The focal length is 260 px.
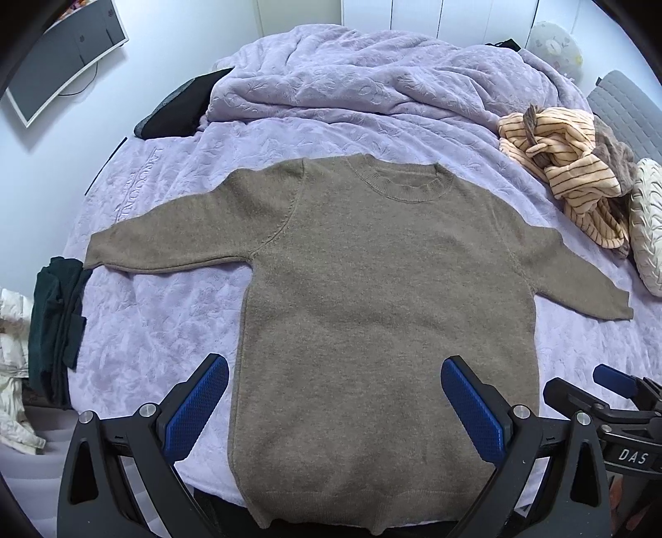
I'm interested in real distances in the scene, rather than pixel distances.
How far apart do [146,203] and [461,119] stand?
72.1 centimetres

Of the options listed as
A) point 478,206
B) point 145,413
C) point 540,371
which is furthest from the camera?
point 478,206

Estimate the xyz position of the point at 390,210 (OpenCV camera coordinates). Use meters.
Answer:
(0.088, -0.108, 0.366)

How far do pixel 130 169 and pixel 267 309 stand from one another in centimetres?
49.9

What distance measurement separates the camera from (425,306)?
12.10 inches

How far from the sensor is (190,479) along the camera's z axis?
0.703 feet

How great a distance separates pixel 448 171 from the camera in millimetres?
385

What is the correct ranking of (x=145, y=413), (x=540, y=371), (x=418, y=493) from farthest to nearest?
(x=540, y=371) > (x=418, y=493) > (x=145, y=413)

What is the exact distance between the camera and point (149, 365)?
27.5cm

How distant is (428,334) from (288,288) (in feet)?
0.603

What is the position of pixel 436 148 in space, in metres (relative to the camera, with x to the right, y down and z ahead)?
(0.208, -0.266, 0.426)

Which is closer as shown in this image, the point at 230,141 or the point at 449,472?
the point at 449,472

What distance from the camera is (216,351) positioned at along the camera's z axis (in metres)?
0.291

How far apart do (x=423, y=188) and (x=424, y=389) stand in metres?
0.307

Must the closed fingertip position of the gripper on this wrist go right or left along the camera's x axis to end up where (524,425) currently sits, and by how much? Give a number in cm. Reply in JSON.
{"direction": "right", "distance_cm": 6.1}

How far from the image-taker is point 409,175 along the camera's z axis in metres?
0.391

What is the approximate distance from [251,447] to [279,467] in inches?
1.47

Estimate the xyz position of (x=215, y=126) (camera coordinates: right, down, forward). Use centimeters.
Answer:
(-25.9, -34.7, 44.5)

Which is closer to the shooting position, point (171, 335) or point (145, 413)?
point (145, 413)

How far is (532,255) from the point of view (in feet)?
1.101

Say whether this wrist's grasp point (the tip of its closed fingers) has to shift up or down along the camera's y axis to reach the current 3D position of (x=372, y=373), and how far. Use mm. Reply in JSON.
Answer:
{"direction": "down", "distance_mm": 70}

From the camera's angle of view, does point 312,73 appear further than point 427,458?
Yes

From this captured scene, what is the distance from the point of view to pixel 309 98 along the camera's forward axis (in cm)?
43.5

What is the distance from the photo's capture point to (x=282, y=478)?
21.3cm

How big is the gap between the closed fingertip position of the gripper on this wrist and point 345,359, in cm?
16.4

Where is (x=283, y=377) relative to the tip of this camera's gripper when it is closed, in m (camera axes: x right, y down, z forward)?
(-0.055, 0.074, 0.142)

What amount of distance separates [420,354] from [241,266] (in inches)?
10.27
